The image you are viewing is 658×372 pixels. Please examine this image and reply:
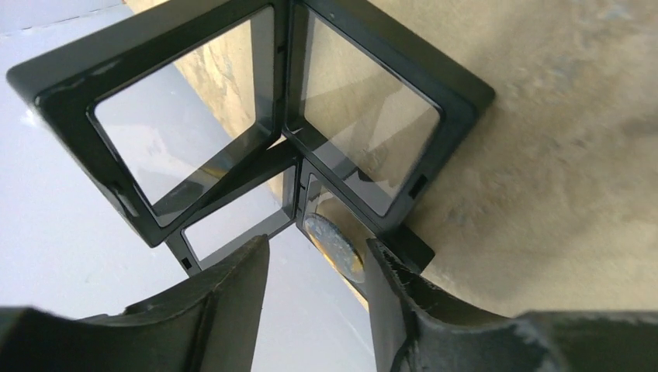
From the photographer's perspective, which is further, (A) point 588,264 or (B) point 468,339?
(A) point 588,264

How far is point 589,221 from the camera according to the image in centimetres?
7.8

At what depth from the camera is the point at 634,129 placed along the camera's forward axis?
2.46 inches

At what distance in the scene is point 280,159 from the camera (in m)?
0.146

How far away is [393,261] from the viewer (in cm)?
11.1

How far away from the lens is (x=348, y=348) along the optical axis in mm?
236

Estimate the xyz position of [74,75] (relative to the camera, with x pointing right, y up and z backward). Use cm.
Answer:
(-4.9, 2.1, -6.3)

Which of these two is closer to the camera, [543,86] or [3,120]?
[543,86]

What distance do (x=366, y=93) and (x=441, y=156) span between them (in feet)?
0.107

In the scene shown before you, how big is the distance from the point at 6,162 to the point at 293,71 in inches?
8.38

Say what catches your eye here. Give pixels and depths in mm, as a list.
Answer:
- small round blue-and-gold disc (334, 246): 167 mm

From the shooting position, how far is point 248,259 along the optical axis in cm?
11.2

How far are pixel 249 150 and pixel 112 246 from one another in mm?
142

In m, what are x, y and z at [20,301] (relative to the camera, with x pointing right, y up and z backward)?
(-0.180, -0.066, -0.191)

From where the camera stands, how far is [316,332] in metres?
0.233

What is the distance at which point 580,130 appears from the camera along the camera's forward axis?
0.069 m

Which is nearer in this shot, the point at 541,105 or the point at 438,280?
the point at 541,105
